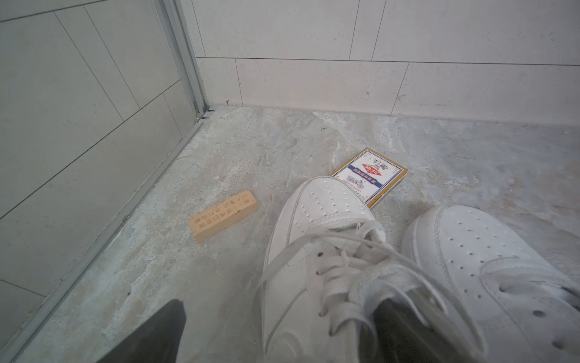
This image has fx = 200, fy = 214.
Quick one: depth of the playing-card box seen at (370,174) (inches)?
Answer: It's 10.1 in away.
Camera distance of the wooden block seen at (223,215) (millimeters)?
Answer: Approximately 221 mm.
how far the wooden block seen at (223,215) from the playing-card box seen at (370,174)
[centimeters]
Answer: Somewhere around 18.4 cm.
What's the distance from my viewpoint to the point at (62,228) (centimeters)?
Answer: I'd estimate 22.2 cm.
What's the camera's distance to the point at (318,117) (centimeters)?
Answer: Around 36.4 cm.
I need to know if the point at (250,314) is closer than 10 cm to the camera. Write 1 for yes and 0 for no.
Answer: 0
